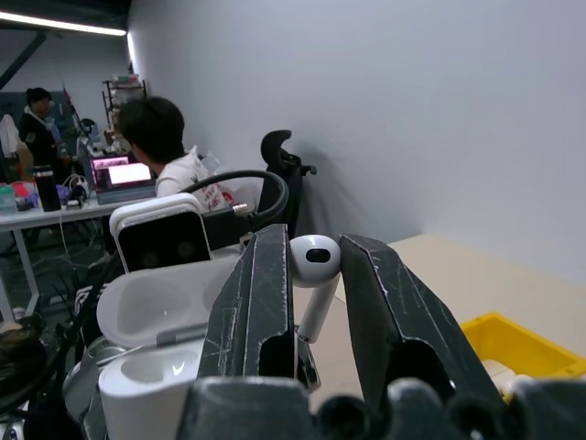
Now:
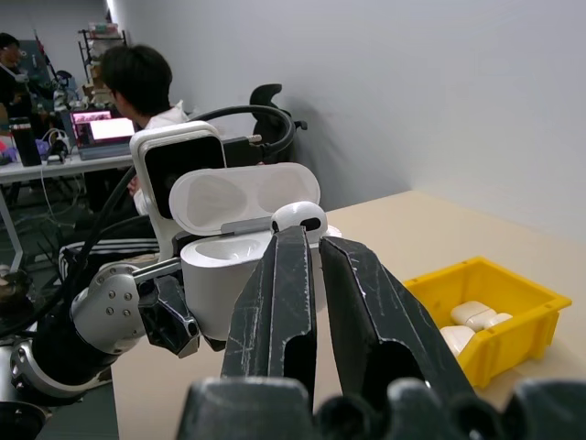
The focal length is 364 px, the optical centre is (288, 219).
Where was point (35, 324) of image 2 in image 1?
[28, 401]
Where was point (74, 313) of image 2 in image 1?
[66, 390]
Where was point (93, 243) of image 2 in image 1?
moved
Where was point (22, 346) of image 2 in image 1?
[14, 426]
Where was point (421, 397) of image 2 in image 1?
on the gripper
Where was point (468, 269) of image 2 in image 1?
[482, 327]
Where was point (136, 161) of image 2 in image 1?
moved
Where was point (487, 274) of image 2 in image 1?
[503, 332]
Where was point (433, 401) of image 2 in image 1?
on the gripper
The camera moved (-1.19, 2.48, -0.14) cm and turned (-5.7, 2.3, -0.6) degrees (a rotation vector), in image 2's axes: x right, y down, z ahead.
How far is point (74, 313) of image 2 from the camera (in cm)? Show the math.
Same point in image 1: (66, 390)
Lens distortion: small
Without the rotation = (66, 390) rotated by (5.7, -2.3, 0.6) degrees = (53, 349)
Disparity in y = 349 − 313 = 36 px
Pixels from centre = 349 − 219 = 130 px
Depth = (focal length × move down − pixels from centre × move ahead) / disparity = (364 × 2.48 − 130 × (-0.14)) / 36 = (902.72 − (-18.2)) / 36 = 920.92 / 36 = 25.6 cm
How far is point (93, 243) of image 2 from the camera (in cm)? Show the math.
Same point in image 1: it moved, so can't triangulate
Depth ≈ 23.8 cm
